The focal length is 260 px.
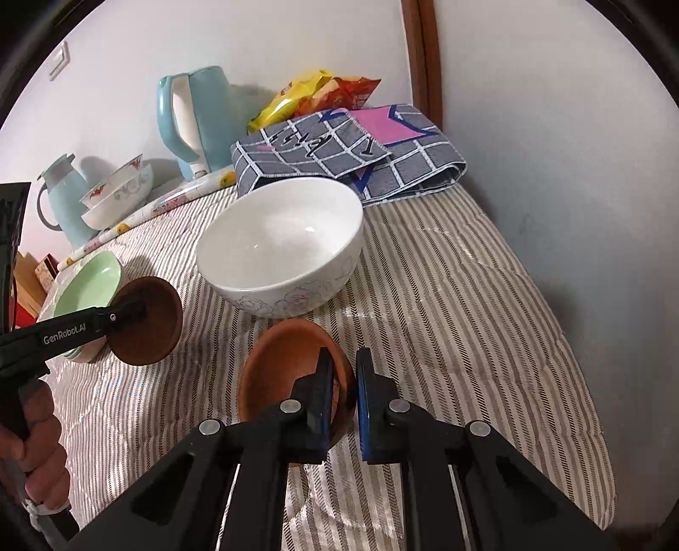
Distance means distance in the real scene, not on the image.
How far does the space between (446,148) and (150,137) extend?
604 mm

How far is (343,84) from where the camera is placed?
301mm

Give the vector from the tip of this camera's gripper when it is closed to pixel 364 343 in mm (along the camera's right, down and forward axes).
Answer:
(12, 0, 42)

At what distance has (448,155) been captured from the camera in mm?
239

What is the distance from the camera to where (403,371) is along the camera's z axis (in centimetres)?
15.6

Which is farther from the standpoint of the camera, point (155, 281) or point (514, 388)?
point (155, 281)

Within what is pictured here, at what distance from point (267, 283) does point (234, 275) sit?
2.7 cm

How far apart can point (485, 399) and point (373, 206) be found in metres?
0.210

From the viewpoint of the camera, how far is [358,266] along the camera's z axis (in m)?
0.216

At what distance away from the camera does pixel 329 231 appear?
19.7 centimetres

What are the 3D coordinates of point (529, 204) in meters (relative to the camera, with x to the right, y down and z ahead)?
(0.267, -0.121, 0.295)

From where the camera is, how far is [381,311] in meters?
0.187

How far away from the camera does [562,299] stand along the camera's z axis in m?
0.265

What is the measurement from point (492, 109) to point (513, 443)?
1.413 ft

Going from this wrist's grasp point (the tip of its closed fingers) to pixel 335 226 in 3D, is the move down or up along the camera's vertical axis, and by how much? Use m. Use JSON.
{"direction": "up", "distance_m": 0.083}

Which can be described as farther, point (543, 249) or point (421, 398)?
point (543, 249)

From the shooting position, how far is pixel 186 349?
0.611 feet

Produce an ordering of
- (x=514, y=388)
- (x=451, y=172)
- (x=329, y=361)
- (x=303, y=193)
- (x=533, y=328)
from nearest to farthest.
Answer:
(x=329, y=361)
(x=514, y=388)
(x=533, y=328)
(x=303, y=193)
(x=451, y=172)

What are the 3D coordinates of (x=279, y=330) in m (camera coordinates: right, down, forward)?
(-0.031, 0.020, 0.123)

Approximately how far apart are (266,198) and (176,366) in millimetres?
163

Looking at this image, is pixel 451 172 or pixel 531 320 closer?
pixel 531 320

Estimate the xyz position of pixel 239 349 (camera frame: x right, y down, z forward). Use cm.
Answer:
(-7.8, 4.5, 18.0)

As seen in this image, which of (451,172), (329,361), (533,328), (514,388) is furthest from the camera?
(451,172)

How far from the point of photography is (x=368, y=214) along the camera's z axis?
25.7cm

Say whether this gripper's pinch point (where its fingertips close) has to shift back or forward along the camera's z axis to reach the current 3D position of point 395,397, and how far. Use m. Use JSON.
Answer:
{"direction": "back", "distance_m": 0.044}

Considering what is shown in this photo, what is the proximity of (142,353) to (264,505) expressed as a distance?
0.182 m

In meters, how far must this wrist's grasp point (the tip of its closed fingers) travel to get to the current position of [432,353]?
0.065
